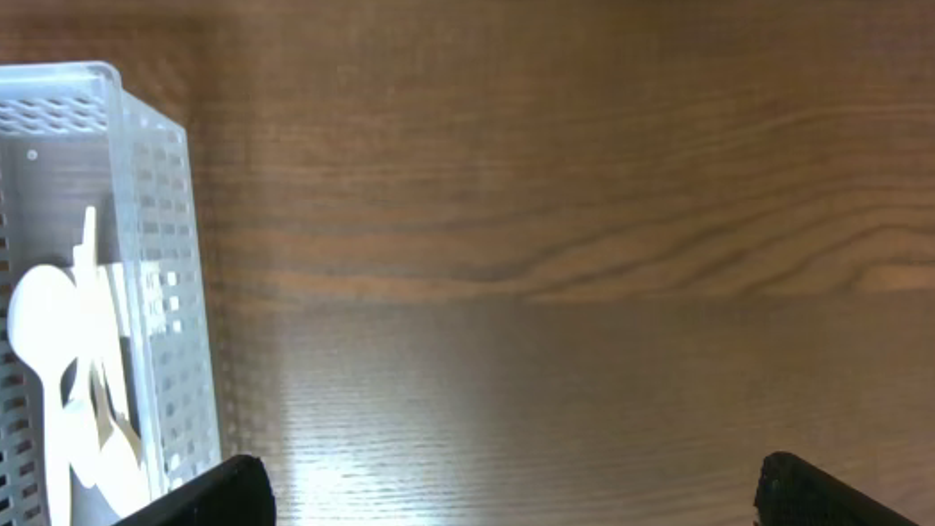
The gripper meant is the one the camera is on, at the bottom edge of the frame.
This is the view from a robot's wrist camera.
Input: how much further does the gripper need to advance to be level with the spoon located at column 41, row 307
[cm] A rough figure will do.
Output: 23
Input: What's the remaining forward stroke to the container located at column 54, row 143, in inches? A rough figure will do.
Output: 11
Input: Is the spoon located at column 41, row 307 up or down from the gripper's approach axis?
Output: down
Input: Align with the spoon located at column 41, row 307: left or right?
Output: left
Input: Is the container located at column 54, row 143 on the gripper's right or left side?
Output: left
